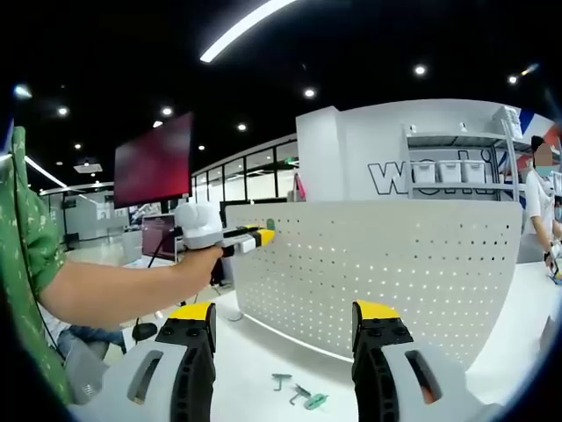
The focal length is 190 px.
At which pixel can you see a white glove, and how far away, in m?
[199, 225], 0.266 m

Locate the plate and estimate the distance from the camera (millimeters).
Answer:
(396, 264), 261 millimeters

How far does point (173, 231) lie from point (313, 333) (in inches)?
15.05

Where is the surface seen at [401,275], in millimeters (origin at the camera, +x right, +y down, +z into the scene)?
(196, 97, 255)

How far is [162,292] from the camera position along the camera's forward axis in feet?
0.711

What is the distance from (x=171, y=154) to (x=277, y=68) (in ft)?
8.166

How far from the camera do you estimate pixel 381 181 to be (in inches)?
92.28

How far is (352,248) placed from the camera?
0.311 metres

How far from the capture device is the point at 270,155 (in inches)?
166.75

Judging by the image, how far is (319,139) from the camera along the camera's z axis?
102.46 inches

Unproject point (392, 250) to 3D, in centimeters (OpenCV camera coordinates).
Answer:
(17.7, 5.3, 26.5)

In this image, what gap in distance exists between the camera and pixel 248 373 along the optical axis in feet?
1.016

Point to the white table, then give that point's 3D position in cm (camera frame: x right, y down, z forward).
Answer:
[255, 360], at (-6.9, 35.2, 35.4)

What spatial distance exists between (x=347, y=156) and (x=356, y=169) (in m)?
0.237

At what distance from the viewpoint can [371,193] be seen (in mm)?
2468

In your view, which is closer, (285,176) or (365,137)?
(365,137)

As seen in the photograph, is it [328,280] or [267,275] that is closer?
[328,280]

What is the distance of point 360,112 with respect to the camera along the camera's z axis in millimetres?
2369

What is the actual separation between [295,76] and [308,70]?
0.886 ft

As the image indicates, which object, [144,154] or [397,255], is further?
[144,154]
